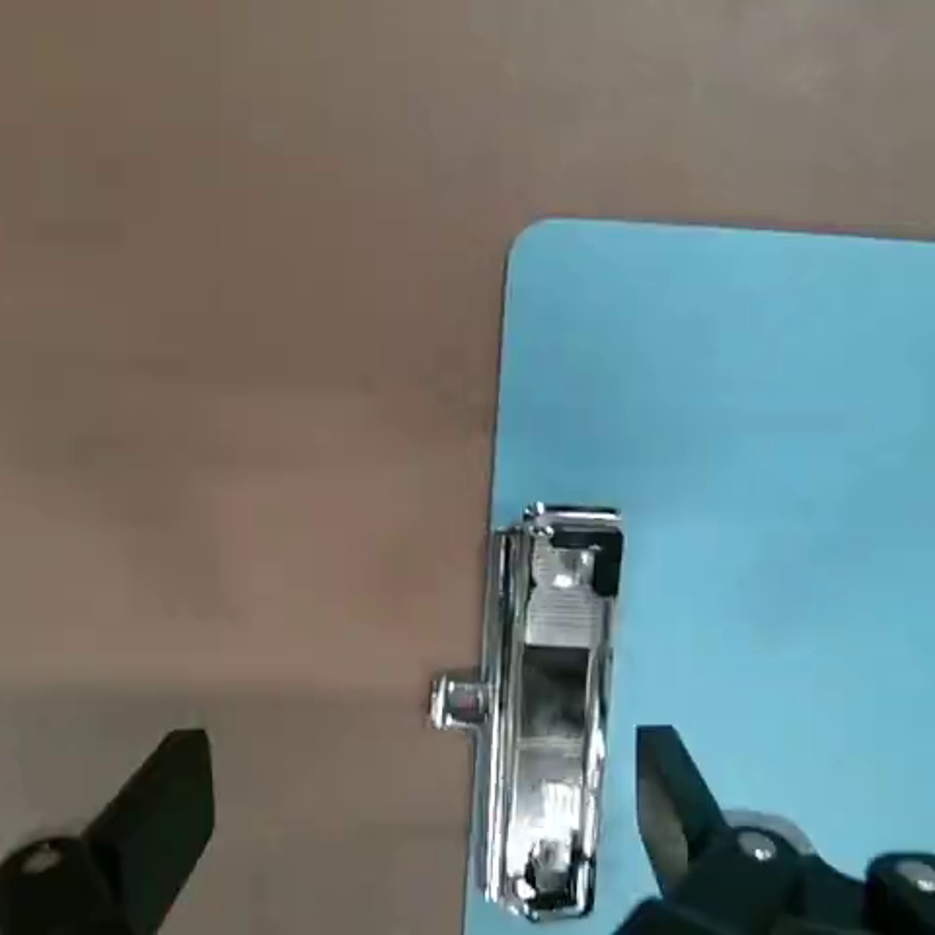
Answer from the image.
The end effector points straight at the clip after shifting 2.7cm to the right and 0.1cm up.
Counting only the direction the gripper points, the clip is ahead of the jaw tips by 1.5cm.
